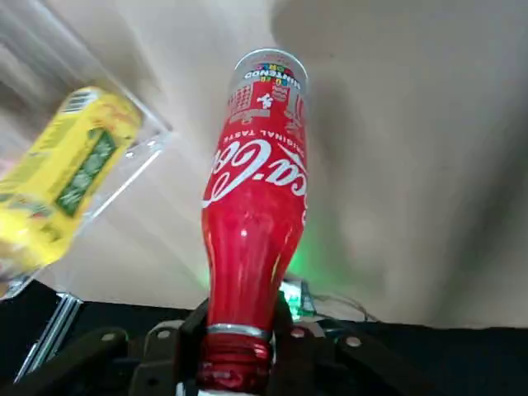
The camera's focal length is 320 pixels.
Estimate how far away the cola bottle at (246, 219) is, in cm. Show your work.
True size ≈ 4.7 cm
Edge pixels: (202, 214), (303, 227)
Size in the image = √((303 − 202)² + (227 − 214)²) = 102 px
Depth = focal length × true size ÷ size in the image = 320 × 4.7 ÷ 102 = 14.7 cm
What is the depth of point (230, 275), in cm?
12.7
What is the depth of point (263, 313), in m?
0.121
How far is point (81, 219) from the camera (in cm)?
26.4
